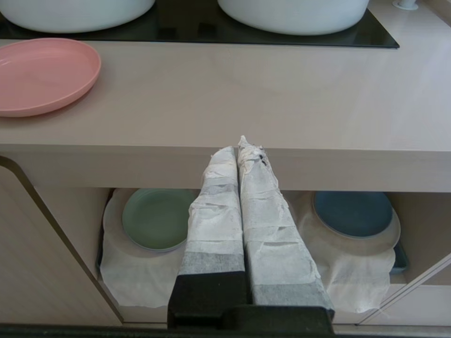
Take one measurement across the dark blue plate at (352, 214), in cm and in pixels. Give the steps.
Actual size: about 19.5 cm
Opposite edges: (317, 214), (392, 215)
Size in pixels = sqrt((392 - 317)^2 + (215 - 214)^2) = 75 px
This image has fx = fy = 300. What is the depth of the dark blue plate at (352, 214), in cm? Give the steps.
Distance from the camera = focal length * actual size / size in pixels = 300 * 19.5 / 75 = 78.0 cm
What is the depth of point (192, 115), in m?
0.424
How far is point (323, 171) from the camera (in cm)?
41.9
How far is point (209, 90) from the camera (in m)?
0.466
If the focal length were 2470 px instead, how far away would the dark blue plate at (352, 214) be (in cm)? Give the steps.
Distance from the camera = focal length * actual size / size in pixels = 2470 * 19.5 / 75 = 642.2 cm
